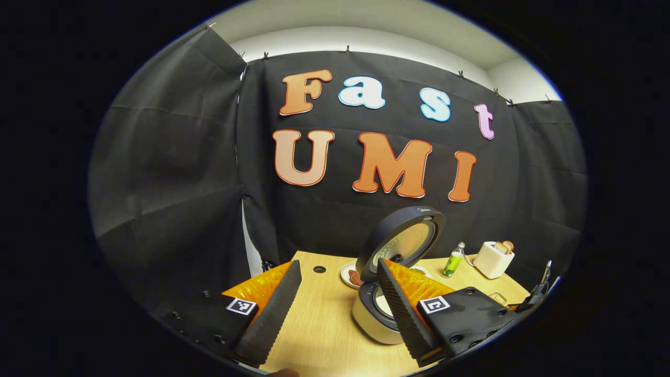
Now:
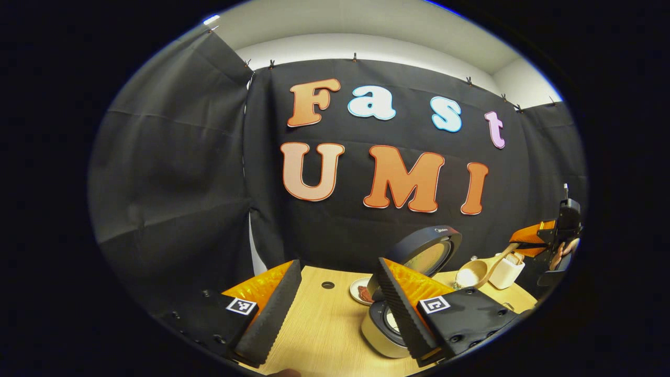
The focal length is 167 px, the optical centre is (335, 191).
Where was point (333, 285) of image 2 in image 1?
[324, 269]
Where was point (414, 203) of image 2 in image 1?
[402, 188]
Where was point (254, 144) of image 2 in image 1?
[247, 133]
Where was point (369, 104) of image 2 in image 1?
[360, 94]
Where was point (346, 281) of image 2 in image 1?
[337, 266]
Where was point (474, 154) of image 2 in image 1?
[462, 143]
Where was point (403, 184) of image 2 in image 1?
[391, 170]
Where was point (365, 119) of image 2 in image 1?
[355, 107]
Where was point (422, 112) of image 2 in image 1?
[411, 102]
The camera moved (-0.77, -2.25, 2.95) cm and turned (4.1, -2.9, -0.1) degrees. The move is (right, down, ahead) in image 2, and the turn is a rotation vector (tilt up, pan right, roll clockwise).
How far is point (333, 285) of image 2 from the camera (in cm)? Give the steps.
Match in image 1: (324, 269)
Lens distortion: too large to triangulate
Estimated depth ≈ 63.6 cm
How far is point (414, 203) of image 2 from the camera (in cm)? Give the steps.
Match in image 1: (402, 188)
Lens distortion: too large to triangulate
Estimated depth ≈ 71.4 cm
